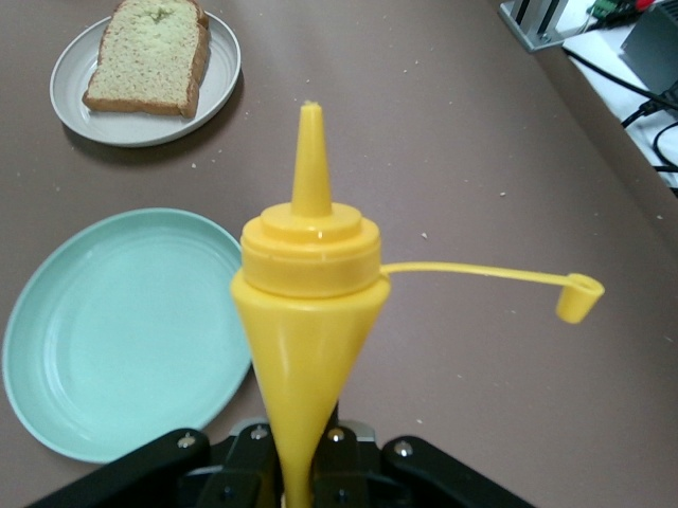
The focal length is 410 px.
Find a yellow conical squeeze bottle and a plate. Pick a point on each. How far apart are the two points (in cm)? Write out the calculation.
Yellow conical squeeze bottle: at (309, 290), depth ≈ 9.9 cm
Plate: at (125, 351), depth ≈ 32.8 cm
Gap across the image ≈ 18.1 cm
Depth gap = 32.8 − 9.9 = 22.9 cm
Total distance = √(gap across the image² + depth gap²) = √(18.1² + 22.9²) = 29.2 cm
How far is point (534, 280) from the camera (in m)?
0.35
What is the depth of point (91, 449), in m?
0.29
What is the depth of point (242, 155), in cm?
40.9
